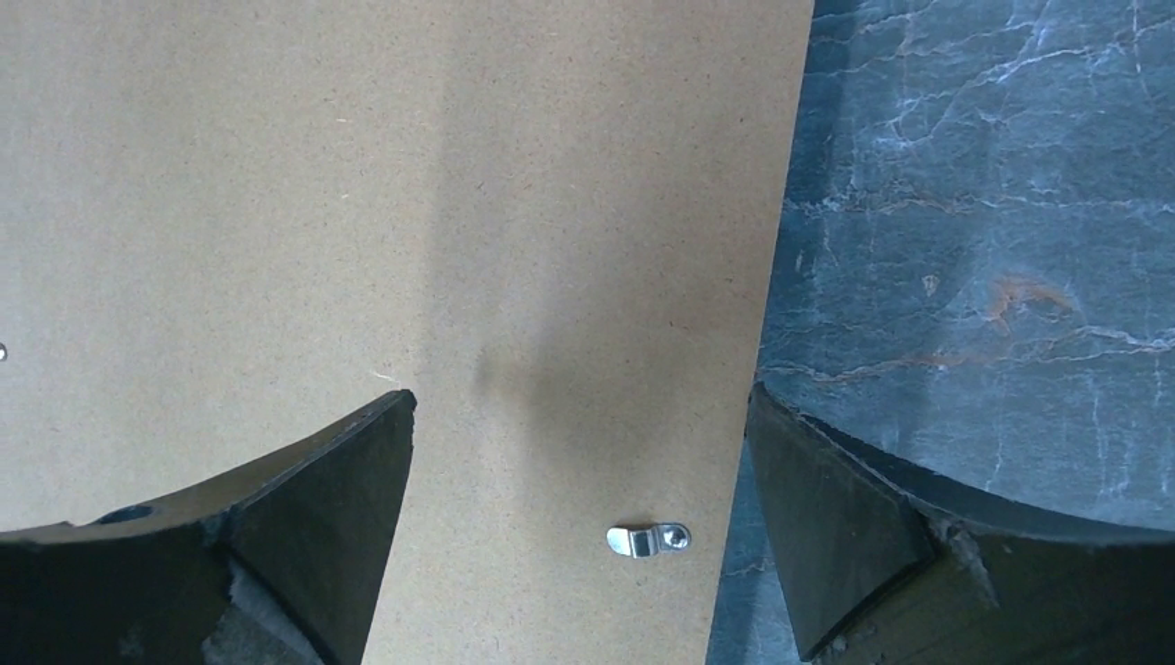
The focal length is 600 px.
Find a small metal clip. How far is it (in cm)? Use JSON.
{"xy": [638, 543], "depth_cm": 17.4}
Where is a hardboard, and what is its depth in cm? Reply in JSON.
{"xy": [348, 200], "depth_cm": 18.5}
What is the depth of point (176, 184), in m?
0.201
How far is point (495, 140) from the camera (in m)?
0.173
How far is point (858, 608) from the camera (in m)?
0.088
